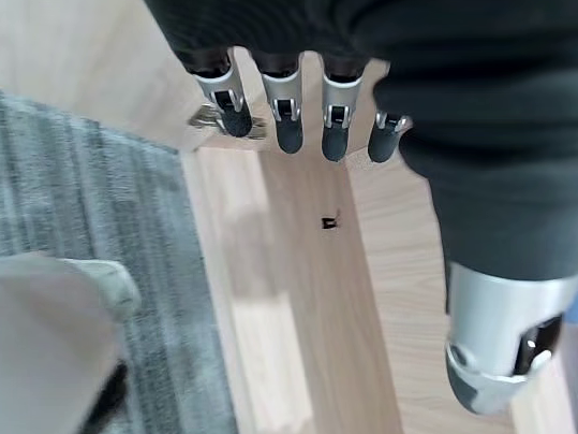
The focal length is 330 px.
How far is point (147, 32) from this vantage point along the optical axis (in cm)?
32.0

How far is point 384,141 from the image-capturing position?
6.21 inches

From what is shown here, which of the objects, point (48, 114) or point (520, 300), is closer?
point (520, 300)

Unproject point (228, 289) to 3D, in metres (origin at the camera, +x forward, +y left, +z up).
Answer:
(0.486, 0.087, -0.105)

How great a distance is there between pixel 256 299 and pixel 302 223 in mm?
156

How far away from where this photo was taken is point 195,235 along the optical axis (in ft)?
1.752

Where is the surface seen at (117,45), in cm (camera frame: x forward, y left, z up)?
(33.6, 15.9, 15.9)

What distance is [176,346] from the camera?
1.577ft

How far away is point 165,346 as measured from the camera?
1.549ft

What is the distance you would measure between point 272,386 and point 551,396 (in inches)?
14.36

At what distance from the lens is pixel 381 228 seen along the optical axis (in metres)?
0.641

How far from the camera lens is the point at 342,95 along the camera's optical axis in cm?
14.3

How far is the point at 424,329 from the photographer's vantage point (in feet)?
1.934

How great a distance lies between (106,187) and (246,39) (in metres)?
0.464

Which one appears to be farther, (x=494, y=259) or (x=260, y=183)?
(x=260, y=183)

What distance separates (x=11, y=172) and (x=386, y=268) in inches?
22.92

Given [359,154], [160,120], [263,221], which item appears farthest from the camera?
[359,154]

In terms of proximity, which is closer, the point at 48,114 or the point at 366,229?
the point at 48,114

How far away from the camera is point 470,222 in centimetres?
5.9

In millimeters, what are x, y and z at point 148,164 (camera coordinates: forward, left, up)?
(519, 207, 76)

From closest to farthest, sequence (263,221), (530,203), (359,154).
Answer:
(530,203)
(263,221)
(359,154)

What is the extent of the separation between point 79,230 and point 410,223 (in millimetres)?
506

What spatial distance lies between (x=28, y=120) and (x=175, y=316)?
30.8 cm
